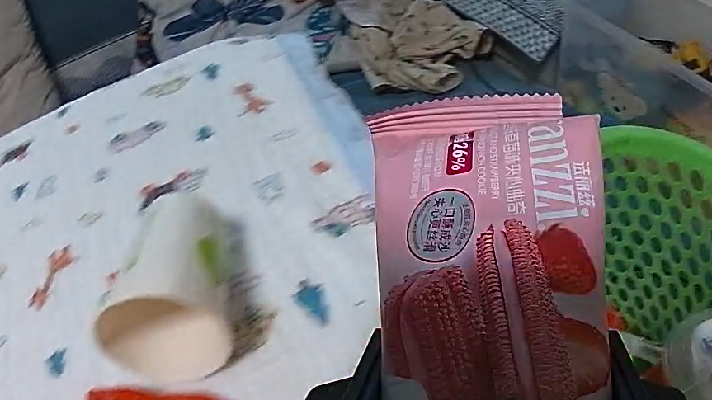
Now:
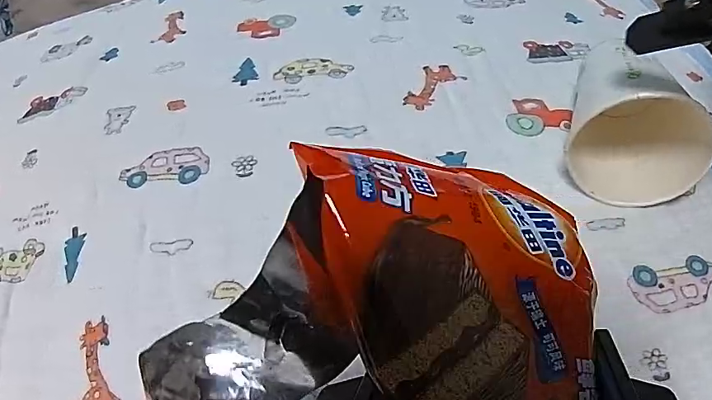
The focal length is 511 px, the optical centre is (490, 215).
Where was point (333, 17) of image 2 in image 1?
[4, 206]
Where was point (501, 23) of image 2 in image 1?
[130, 168]
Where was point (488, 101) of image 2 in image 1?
[92, 281]
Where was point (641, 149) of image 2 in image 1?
[173, 328]
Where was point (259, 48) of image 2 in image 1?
out of view
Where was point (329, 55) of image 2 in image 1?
out of view
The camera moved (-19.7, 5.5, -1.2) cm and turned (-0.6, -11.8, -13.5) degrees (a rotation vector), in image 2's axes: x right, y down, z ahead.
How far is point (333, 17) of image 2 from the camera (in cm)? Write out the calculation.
In image 1: (4, 206)
Lens distortion: too large to triangulate
Estimated depth ~ 35.1 cm
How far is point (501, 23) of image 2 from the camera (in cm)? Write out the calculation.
In image 1: (130, 168)
Lens distortion: too large to triangulate
Estimated depth ~ 37.9 cm
